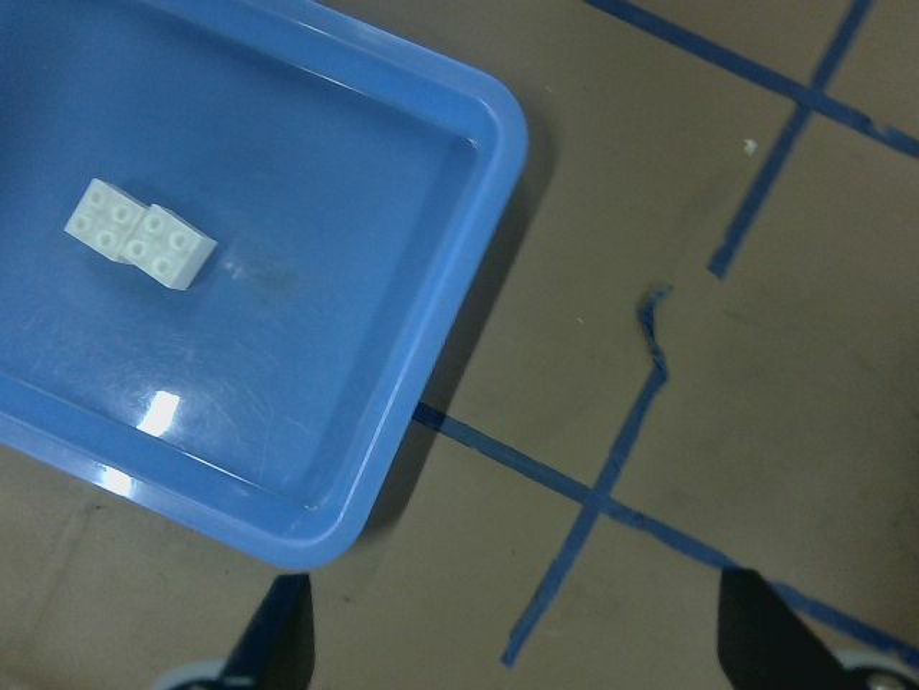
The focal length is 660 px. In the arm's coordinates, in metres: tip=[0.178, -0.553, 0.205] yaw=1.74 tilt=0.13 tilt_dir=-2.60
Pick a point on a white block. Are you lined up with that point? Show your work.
White block: at (106, 214)
Spot straight below the gripper: (504, 465)
Offset right in the image ≈ -0.204 m
Offset up in the image ≈ 0.134 m
Image right, in the arm's axes = (cos(yaw), sin(yaw)) = (cos(1.74), sin(1.74)) = (-0.168, 0.986)
Image up, in the arm's axes = (-sin(yaw), cos(yaw)) = (-0.986, -0.168)
Move = offset right × image right + offset up × image up = -0.204 × (-0.168, 0.986) + 0.134 × (-0.986, -0.168) = (-0.098, -0.224) m
Goal = tip + move = (0.178, -0.553) + (-0.098, -0.224) = (0.080, -0.777) m
Distance to move = √((-0.098)² + (-0.224)²) = 0.244 m
Lined up (within 0.02 m)? 0.244 ≥ 0.02, so no
